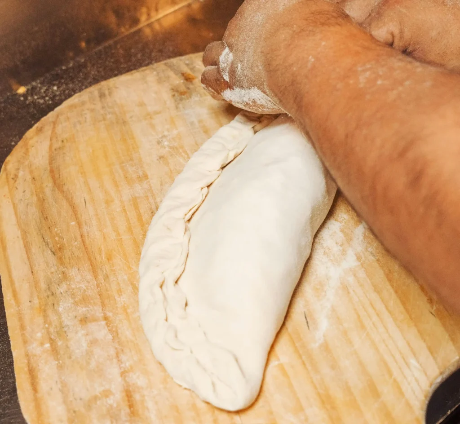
Query: Give your best guess for how wide the raw dough at x=231, y=256 is. (in centimeters) Digits only.
Result: 12.6
